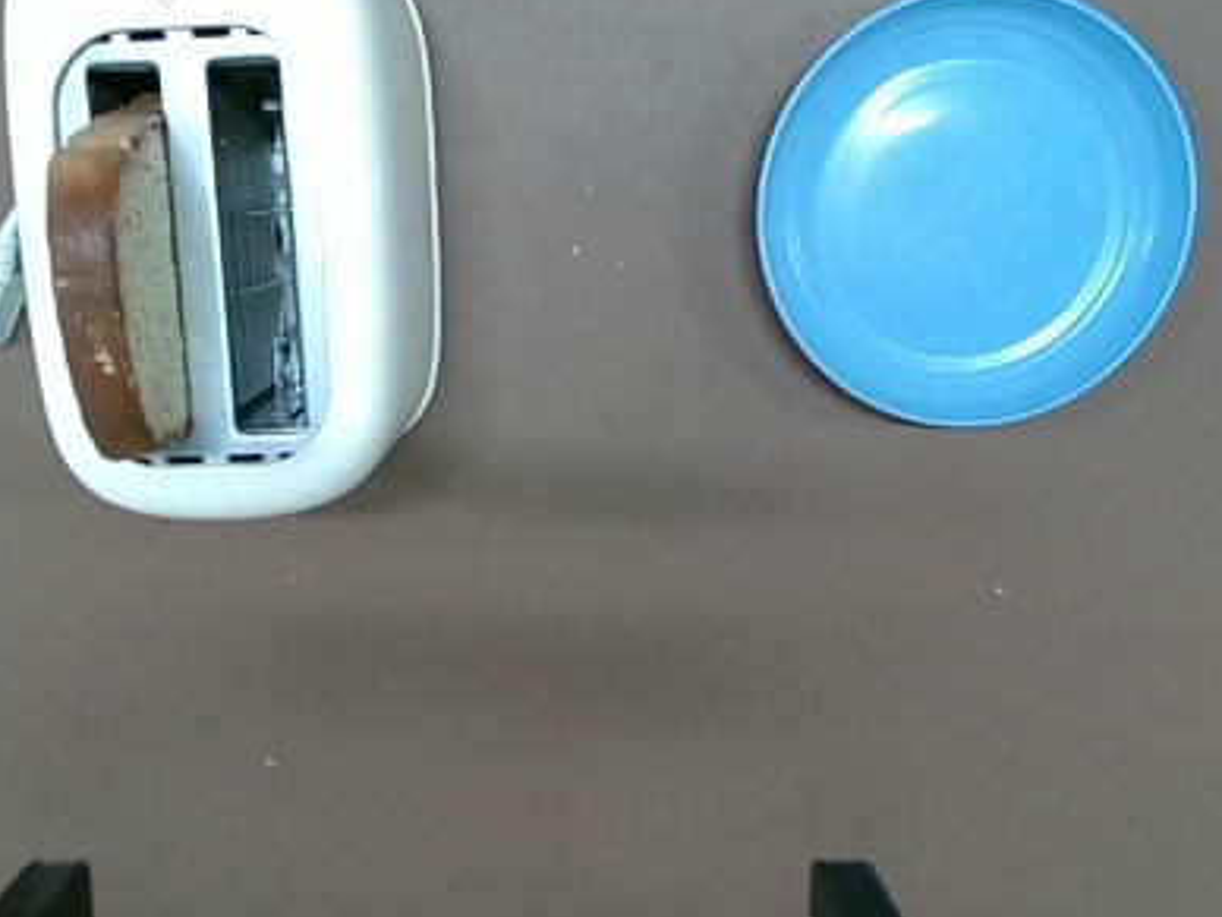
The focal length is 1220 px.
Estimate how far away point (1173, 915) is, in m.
0.638
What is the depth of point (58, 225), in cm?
35.0
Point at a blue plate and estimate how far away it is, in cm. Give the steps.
Pixel: (981, 159)
Endpoints: (760, 204), (1195, 204)
Size in the image = 1195 - 760 = 435 px
Real size ≈ 19.6 cm
Depth = focal length · real size / size in the image = 1220 · 19.6 / 435 = 55.0 cm
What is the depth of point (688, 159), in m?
0.570
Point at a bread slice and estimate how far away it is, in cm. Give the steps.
Pixel: (105, 178)
Endpoints: (102, 118), (130, 457)
Size in the image = √((130 - 102)² + (457 - 118)²) = 340 px
Real size ≈ 10.6 cm
Depth = focal length · real size / size in the image = 1220 · 10.6 / 340 = 38.0 cm
